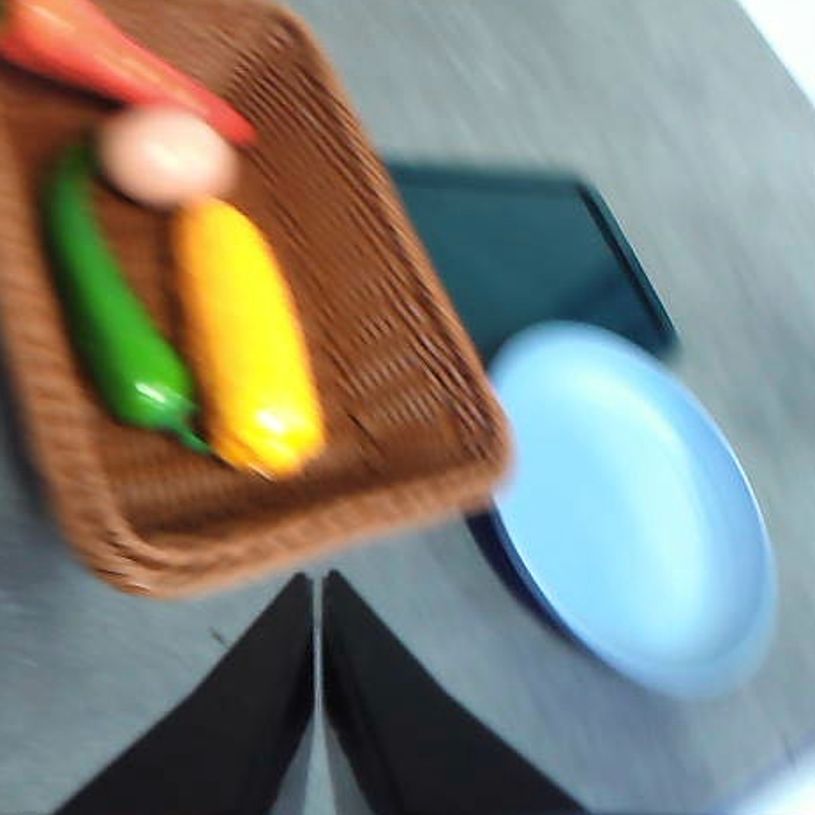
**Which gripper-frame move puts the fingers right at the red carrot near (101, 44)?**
9.5 cm left, then 9.4 cm up, then 27.8 cm forward.

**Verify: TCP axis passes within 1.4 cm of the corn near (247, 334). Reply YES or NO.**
NO.

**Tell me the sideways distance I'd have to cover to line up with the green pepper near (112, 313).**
8.1 cm left.

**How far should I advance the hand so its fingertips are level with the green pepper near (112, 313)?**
19.8 cm.

